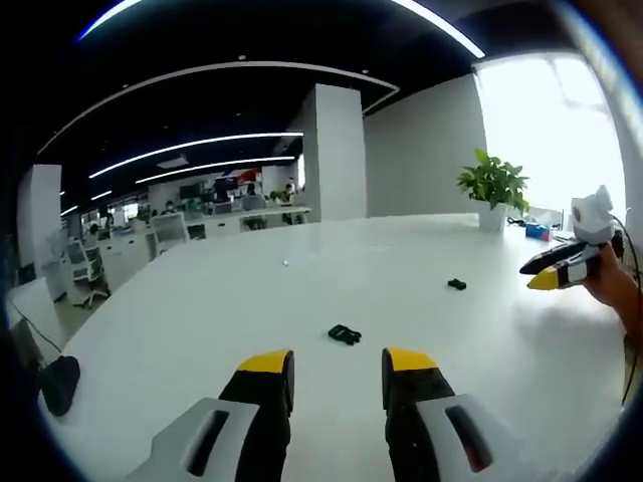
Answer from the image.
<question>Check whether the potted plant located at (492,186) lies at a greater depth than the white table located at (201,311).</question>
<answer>Yes.</answer>
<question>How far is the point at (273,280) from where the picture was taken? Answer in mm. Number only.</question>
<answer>369</answer>
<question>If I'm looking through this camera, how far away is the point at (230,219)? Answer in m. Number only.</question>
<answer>2.064</answer>
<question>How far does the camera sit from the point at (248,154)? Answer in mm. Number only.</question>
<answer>4778</answer>
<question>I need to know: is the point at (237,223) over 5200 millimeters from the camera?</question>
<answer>No.</answer>
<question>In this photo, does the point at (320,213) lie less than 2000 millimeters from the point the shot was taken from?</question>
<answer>No.</answer>
